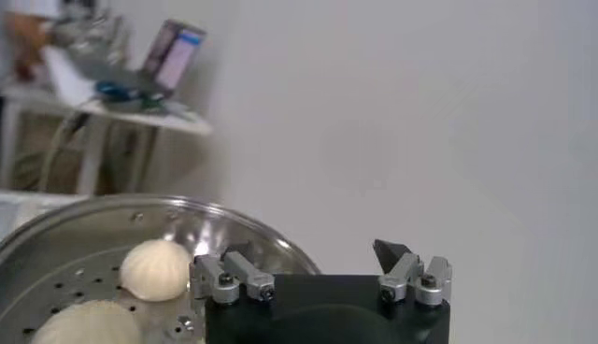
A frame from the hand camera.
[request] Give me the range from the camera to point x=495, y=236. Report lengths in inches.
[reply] ~14.6 in
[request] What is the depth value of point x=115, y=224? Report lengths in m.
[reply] ~0.362 m
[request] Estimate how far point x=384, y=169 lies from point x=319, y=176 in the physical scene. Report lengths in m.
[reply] ~0.157 m
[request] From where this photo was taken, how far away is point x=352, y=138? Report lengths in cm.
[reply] ~57.1 cm
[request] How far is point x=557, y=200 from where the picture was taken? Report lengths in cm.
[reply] ~32.8 cm
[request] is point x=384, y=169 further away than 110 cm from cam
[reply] No
